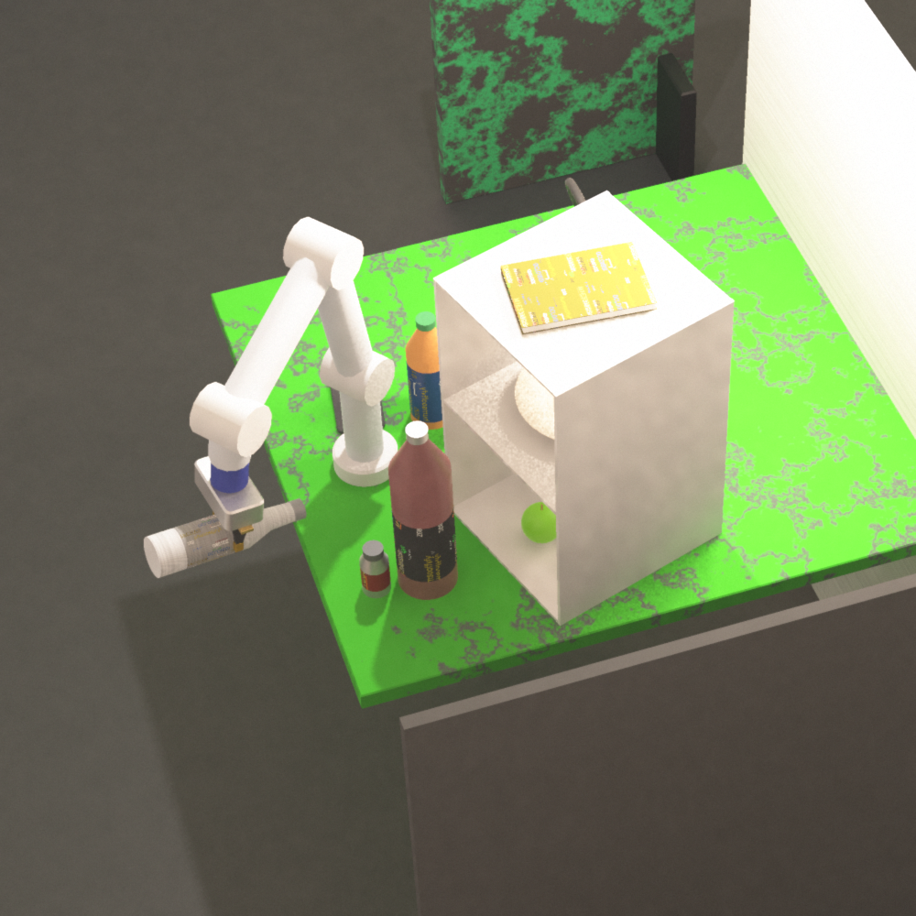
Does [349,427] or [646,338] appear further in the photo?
[349,427]

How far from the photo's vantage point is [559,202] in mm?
5289

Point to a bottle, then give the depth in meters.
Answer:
(375, 570), 3.658 meters

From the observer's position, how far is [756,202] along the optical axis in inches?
167.51

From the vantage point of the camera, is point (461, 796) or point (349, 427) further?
point (349, 427)

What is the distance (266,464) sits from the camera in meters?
4.82

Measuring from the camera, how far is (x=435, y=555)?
11.908 feet

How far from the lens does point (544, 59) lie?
5.10 meters

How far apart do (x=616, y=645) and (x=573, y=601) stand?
0.87 m

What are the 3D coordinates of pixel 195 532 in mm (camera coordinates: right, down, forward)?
(-365, 104, 3560)

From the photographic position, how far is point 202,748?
14.332 feet

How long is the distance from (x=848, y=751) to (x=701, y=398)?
1.715ft

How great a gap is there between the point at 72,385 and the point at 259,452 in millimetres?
423

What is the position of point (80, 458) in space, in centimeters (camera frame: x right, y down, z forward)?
(-71.6, 0.1, 484.7)

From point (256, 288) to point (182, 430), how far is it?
784mm

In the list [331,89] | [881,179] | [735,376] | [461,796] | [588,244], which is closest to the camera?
[461,796]

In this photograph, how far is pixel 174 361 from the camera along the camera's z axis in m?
5.02

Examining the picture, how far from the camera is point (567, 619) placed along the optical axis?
365.5 centimetres
